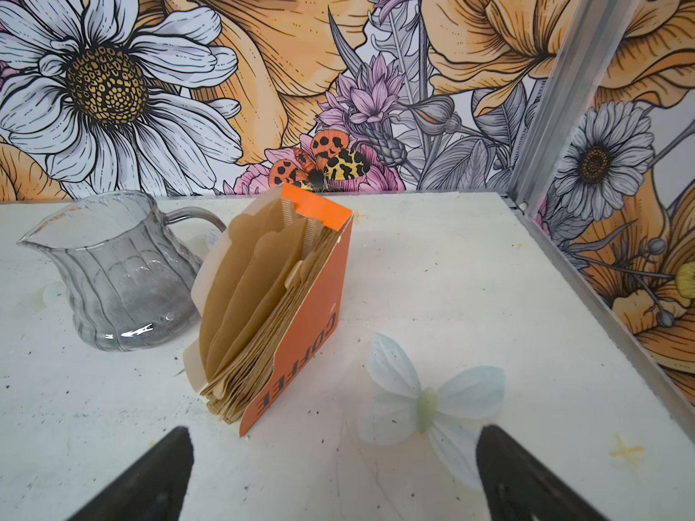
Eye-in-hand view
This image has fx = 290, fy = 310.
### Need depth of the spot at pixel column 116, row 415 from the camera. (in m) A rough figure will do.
0.20 m.

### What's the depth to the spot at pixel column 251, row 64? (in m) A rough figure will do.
0.36 m.

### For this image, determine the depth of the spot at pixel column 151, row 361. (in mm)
228 mm.

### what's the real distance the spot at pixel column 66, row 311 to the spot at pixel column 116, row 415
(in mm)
138 mm.

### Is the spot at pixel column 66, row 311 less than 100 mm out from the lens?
No.

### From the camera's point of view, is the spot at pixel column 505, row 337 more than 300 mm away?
No.

